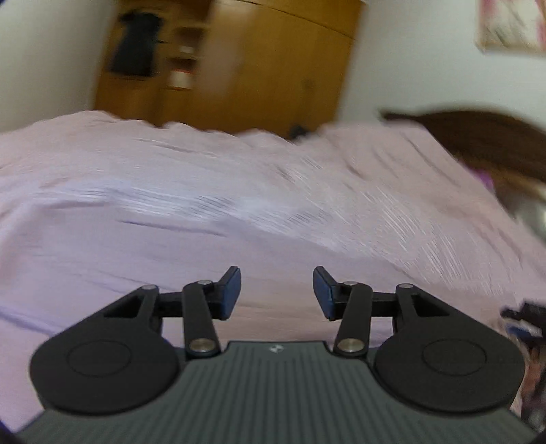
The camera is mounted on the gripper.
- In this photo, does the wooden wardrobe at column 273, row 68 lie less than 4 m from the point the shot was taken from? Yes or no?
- yes
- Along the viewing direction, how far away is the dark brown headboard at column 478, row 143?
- The camera is 105.1 cm from the dark brown headboard at column 478, row 143.
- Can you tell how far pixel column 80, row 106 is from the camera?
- Roughly 239.8 cm from the viewpoint.
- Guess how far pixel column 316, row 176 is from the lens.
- That's 70.2 cm.
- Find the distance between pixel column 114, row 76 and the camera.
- It's 254.4 cm away.
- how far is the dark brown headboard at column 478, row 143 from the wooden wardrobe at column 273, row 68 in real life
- I get 227.1 cm.
